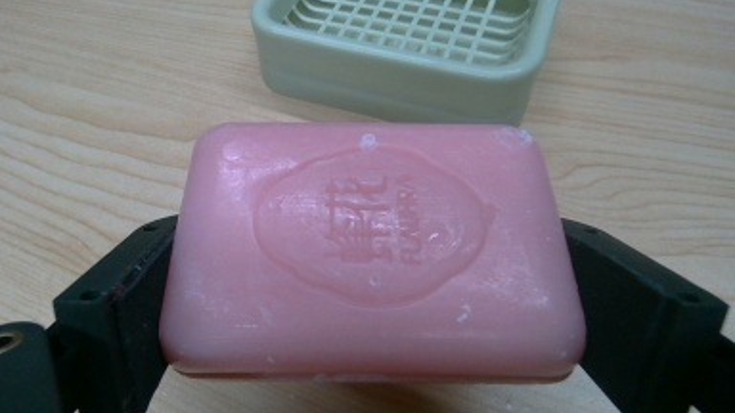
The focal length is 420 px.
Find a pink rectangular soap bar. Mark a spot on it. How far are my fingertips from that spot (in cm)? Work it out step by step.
Where the fingertips would meet: at (361, 245), depth ≈ 11.2 cm
Pink rectangular soap bar: at (374, 251), depth ≈ 7.5 cm
Ahead = object depth - fingertip depth = 7.5 - 11.2 = -3.7 cm
Right of the fingertips ≈ -0.1 cm
Down from the fingertips ≈ -0.1 cm
Total distance = √(ahead² + right² + down²) = √((-3.7)² + (-0.1)² + (-0.1)²) = 3.7 cm
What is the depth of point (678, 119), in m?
0.170
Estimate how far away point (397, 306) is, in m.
0.071
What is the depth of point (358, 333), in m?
0.069
